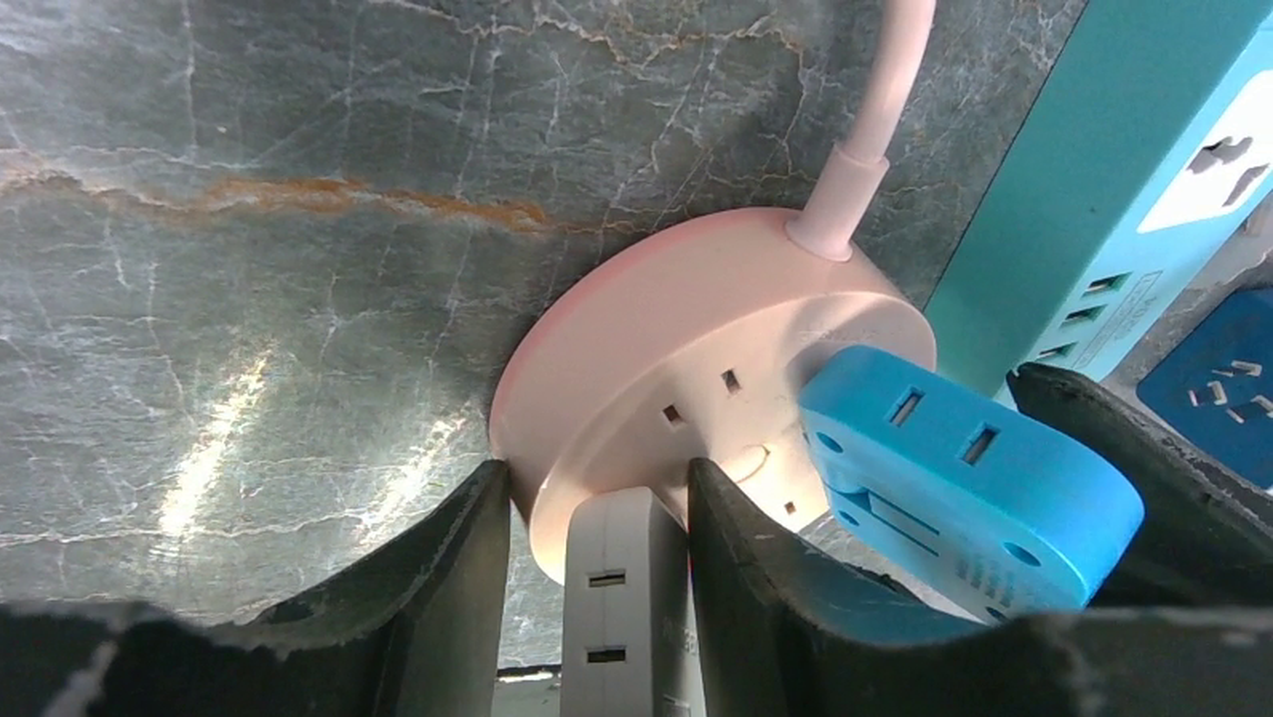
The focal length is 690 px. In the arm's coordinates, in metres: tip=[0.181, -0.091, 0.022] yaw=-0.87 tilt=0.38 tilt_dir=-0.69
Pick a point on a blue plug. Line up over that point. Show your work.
Blue plug: pixel (969, 492)
Spot straight below the gripper: (596, 472)
Error right in the image: about 0.047 m
Error up in the image: about 0.030 m, after correcting for the viewing angle (in raw pixels, the point is below the landing spot)
Image right, in the arm's axes = (cos(yaw), sin(yaw)) = (cos(-0.87), sin(-0.87)) = (0.645, -0.764)
Image up, in the arm's axes = (-sin(yaw), cos(yaw)) = (0.764, 0.645)
Move = error right * image right + error up * image up = 0.047 * (0.645, -0.764) + 0.030 * (0.764, 0.645) = (0.053, -0.017) m
Goal = tip + move = (0.181, -0.091) + (0.053, -0.017) = (0.234, -0.108) m
Length of the move = sqrt(0.053^2 + (-0.017)^2) = 0.056 m
Lined up to begin with (within 0.02 m)? 0.056 >= 0.02, so no
